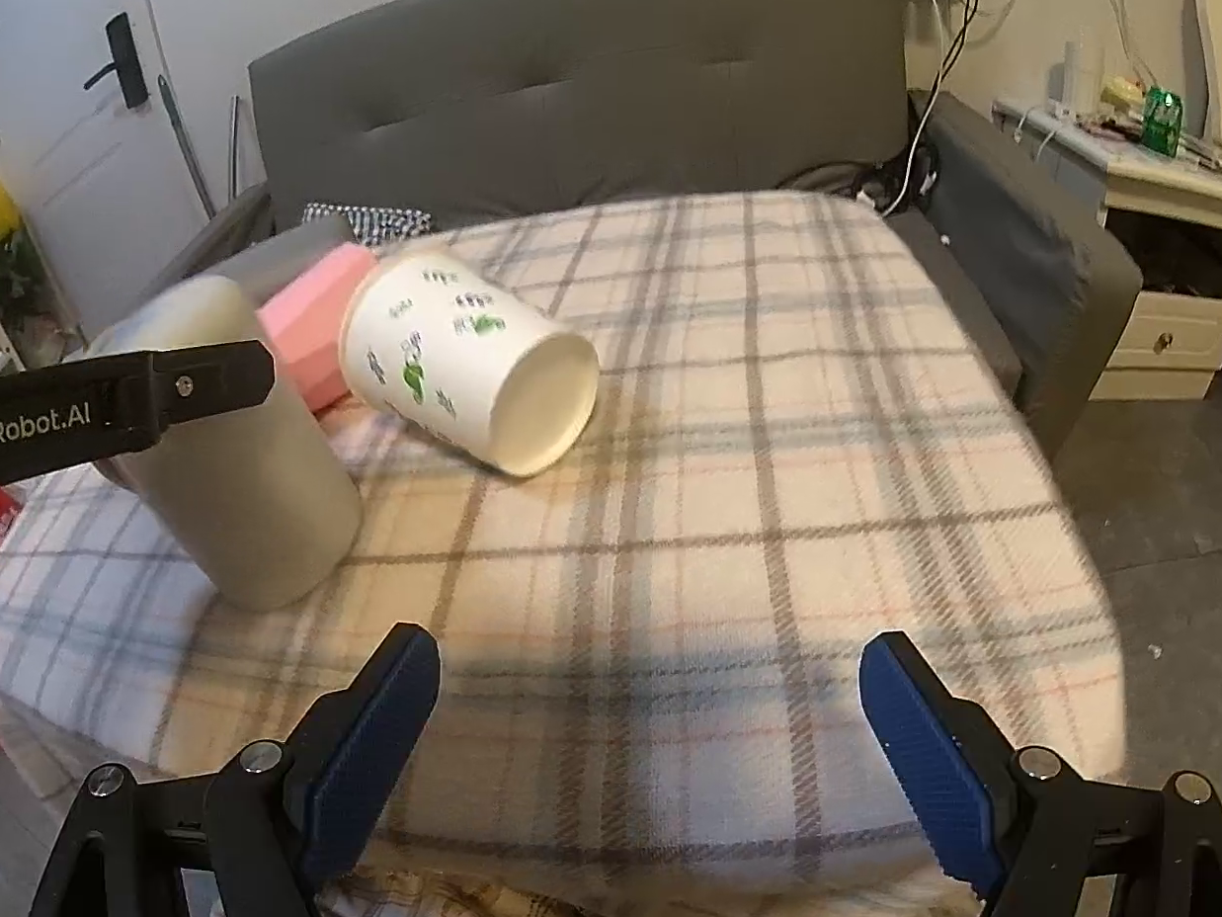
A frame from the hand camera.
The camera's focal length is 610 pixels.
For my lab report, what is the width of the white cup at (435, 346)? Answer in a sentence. The white cup at (435, 346) has a width of 53mm.
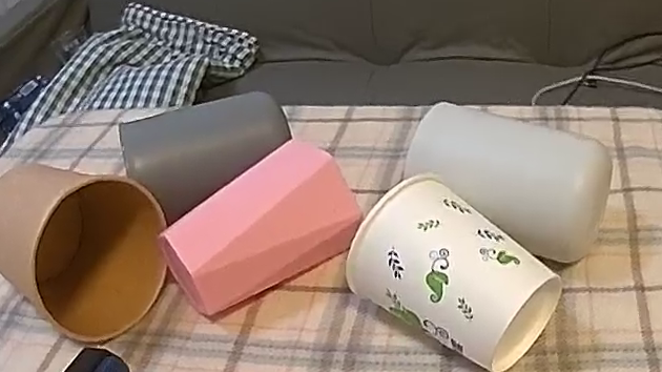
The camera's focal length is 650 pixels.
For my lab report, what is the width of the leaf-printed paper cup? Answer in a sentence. The leaf-printed paper cup has a width of 58mm.
